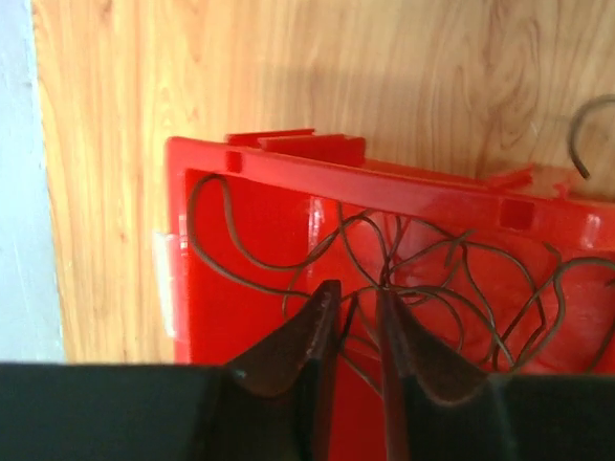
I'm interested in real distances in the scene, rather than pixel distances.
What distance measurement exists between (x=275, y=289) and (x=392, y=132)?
89 millimetres

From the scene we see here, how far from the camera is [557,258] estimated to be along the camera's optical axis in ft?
0.529

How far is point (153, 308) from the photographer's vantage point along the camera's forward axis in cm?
34.3

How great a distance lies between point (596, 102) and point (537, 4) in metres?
0.040

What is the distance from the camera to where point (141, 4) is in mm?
274

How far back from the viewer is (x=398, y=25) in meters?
0.183

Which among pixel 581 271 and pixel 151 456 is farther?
pixel 581 271

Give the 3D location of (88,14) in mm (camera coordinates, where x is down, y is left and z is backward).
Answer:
(-138, 138, -306)

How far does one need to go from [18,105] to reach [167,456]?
397 mm

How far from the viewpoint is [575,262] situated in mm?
155

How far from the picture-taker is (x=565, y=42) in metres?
0.148

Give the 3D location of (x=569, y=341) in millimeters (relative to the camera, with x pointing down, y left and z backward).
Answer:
(44, -103, -166)

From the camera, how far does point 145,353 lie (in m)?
0.366

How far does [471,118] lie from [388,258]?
0.071 m

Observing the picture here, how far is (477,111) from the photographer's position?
17.2cm

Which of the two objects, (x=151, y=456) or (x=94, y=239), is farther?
(x=94, y=239)

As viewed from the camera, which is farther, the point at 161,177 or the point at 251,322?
the point at 161,177
